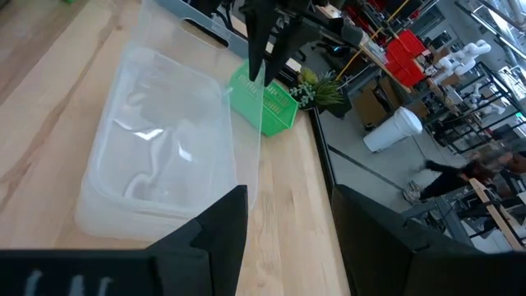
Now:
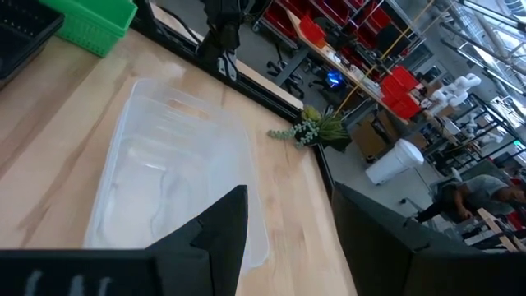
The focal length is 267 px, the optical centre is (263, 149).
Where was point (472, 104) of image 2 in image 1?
[479, 74]
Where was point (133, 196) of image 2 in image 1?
[119, 154]
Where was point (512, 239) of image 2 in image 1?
[498, 208]
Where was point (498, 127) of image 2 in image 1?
[502, 98]
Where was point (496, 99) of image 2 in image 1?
[504, 69]
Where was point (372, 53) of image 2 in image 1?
[380, 14]
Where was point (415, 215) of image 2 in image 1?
[409, 183]
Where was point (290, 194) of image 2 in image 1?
[282, 158]
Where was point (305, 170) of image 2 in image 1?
[298, 134]
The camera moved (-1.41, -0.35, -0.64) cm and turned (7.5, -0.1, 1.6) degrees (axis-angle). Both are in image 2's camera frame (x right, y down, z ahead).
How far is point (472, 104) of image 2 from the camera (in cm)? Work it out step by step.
In image 1: (479, 74)
Lens distortion: small
With the camera's turn undone = (479, 74) rotated by (-7.5, 0.1, -1.6) degrees = (472, 105)
Shift in y = 105 - 104 = 1 px, too small to triangulate
Estimated depth: about 386.7 cm
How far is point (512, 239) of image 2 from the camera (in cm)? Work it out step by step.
In image 1: (498, 208)
Lens distortion: small
With the camera's turn undone = (498, 208) rotated by (-7.5, 0.1, -1.6) degrees = (510, 239)
Shift in x = 510 - 512 = -2 px, too small to triangulate
Estimated depth: about 191.1 cm
